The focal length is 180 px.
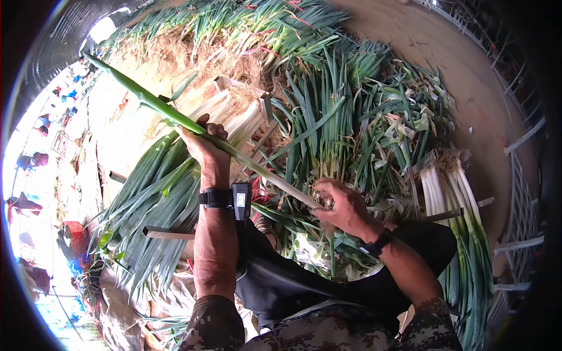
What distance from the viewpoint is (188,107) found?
1.151 meters

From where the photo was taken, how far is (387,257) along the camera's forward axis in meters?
0.273

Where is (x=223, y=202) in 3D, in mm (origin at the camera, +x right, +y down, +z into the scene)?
(-100, 51, 316)

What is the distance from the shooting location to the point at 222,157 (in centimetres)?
33.4

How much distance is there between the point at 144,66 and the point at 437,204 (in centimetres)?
311.5

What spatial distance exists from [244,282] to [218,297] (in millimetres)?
124

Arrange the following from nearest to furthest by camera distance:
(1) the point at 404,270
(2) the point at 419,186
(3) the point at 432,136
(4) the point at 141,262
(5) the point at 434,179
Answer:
(1) the point at 404,270, (4) the point at 141,262, (5) the point at 434,179, (2) the point at 419,186, (3) the point at 432,136

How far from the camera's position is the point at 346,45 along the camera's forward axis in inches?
42.89

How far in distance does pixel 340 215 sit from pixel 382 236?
97 millimetres

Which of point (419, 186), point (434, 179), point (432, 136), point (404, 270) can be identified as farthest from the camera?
point (432, 136)

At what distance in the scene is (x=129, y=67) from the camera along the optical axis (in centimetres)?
162.8

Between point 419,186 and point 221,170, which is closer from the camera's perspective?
point 221,170

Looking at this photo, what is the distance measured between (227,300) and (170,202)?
0.399 metres

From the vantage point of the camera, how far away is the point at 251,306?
348 mm

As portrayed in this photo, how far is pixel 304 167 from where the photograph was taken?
0.823 metres

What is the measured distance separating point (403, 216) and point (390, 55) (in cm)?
132.8

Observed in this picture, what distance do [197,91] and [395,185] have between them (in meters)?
1.449

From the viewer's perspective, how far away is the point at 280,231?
770mm

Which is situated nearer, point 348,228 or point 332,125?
point 348,228

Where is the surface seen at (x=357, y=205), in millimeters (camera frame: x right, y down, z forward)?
(156, 60, 325)

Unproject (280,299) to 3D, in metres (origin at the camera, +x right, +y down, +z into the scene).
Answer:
(0.005, 0.301, 0.354)

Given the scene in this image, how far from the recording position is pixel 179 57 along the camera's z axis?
1.264m

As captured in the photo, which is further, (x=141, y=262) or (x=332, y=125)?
(x=332, y=125)
